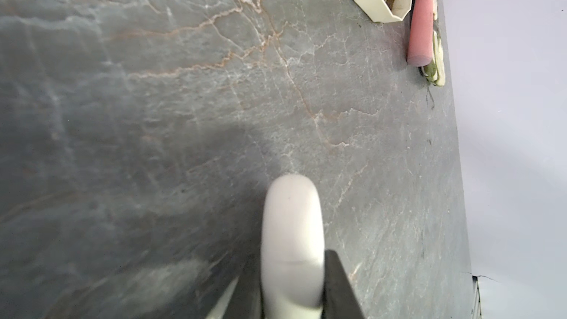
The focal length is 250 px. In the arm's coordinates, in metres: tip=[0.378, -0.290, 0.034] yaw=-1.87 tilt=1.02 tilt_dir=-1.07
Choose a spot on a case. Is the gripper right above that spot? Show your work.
Case: pixel (292, 245)
Where the gripper would land: (253, 257)
Offset right in the image ≈ -0.015 m, ignoring height (the point only appears right of the landing spot because of the viewpoint)
Offset up in the image ≈ 0.012 m
Image right, in the arm's axes = (cos(yaw), sin(yaw)) = (cos(-1.87), sin(-1.87)) = (-0.295, -0.956)
Image up, in the arm's axes = (-sin(yaw), cos(yaw)) = (0.956, -0.295)
Move = offset right × image right + offset up × image up = -0.015 × (-0.295, -0.956) + 0.012 × (0.956, -0.295) = (0.016, 0.011) m
Goal = tip + move = (0.378, -0.290) + (0.016, 0.011) = (0.394, -0.279) m
Distance to move = √(0.016² + 0.011²) = 0.019 m
Lined up (within 0.02 m)? 0.019 < 0.02, so yes
